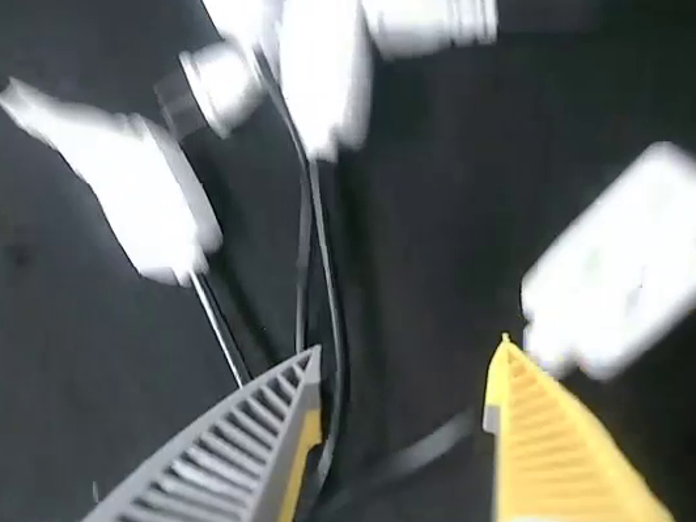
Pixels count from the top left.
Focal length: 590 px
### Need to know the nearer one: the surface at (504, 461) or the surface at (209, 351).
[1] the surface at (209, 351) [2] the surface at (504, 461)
2

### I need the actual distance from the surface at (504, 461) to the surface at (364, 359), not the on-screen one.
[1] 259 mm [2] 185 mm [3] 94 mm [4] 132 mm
3

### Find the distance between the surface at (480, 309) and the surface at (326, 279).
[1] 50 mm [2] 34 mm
1

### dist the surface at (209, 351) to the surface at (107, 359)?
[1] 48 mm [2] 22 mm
1

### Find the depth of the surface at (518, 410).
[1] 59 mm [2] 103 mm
2

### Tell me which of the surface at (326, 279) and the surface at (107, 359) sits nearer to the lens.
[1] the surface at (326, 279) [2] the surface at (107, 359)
1

